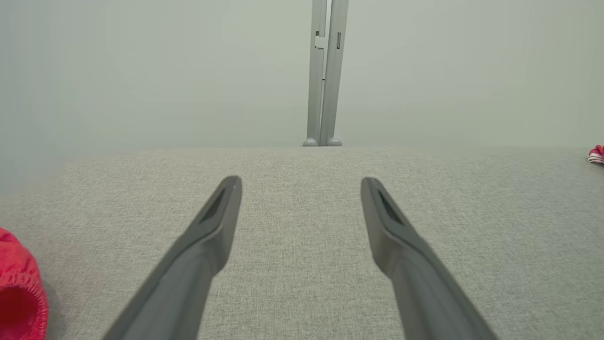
Question: Compared with pixel x=77, y=263, is pixel x=243, y=75 closer to the camera? Return a boolean.
Answer: false

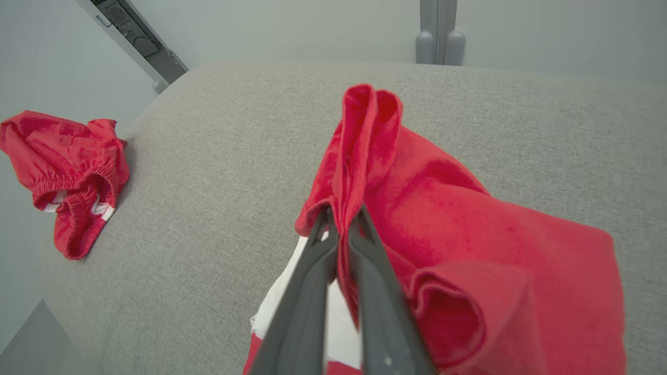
Question: Compared with pixel x=179, y=110, is pixel x=226, y=145 closer to the camera? Return a boolean.
Answer: true

